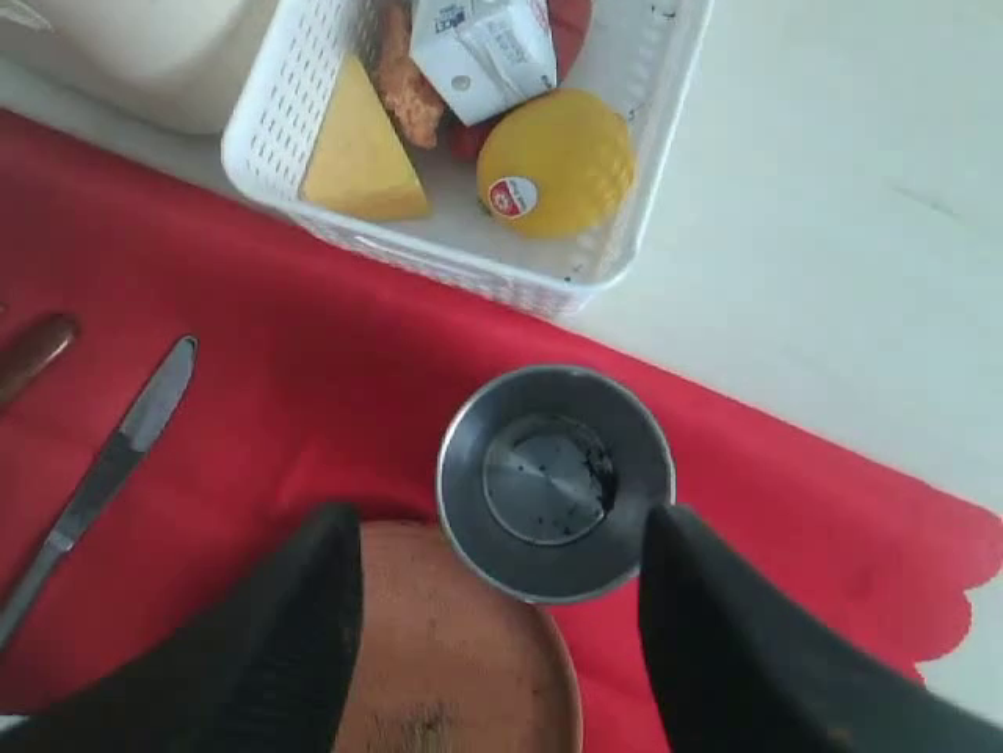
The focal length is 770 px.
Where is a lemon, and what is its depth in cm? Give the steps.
Position in the image: (555, 165)
Edges: (482, 200), (628, 133)
Size in pixels = sqrt((628 - 482)^2 + (200 - 133)^2) = 161 px
True size: about 6.3 cm
Depth = focal length * true size / size in pixels = 770 * 6.3 / 161 = 30.1 cm
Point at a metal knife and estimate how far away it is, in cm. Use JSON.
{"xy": [148, 416], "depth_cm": 33.9}
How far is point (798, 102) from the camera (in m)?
0.363
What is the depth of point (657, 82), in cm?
35.4
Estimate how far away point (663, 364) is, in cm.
34.1
